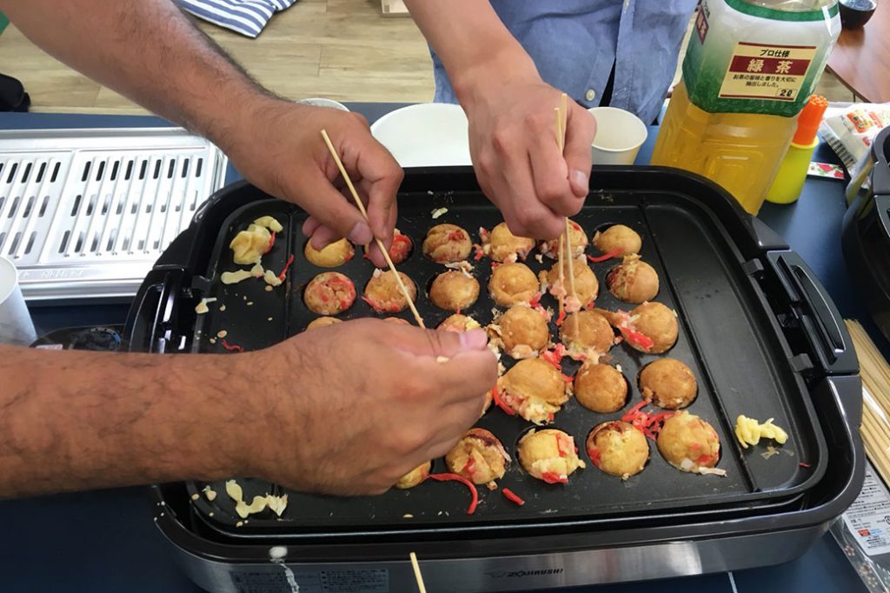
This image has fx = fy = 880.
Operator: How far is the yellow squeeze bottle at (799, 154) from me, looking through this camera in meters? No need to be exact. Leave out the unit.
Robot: 0.85
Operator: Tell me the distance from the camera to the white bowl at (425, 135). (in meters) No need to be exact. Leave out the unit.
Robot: 0.90
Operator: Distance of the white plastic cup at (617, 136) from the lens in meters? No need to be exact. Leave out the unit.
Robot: 0.86
